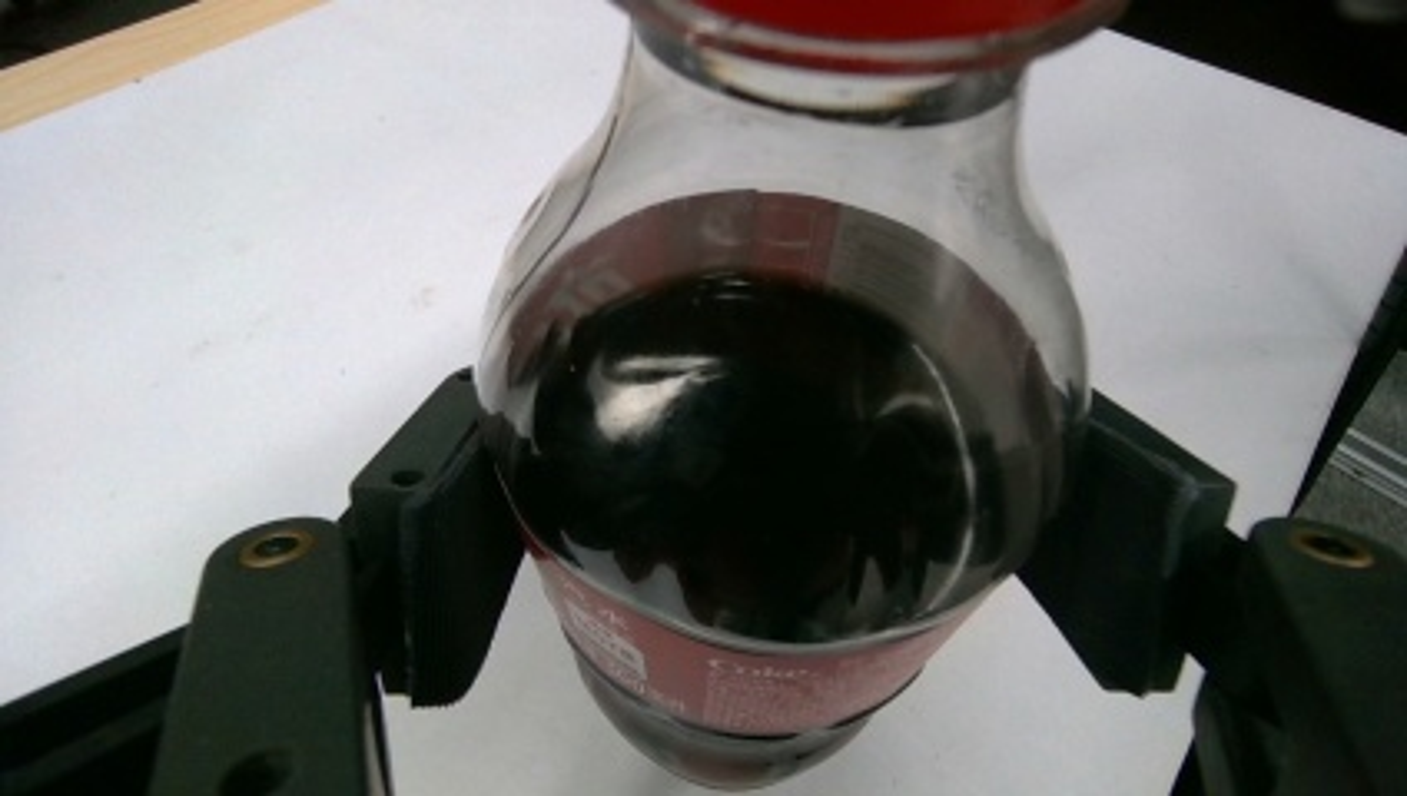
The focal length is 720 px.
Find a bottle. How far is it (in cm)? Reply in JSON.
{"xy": [784, 389], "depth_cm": 6.8}
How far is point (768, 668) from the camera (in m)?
0.077
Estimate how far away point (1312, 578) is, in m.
0.062
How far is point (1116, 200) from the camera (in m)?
0.319
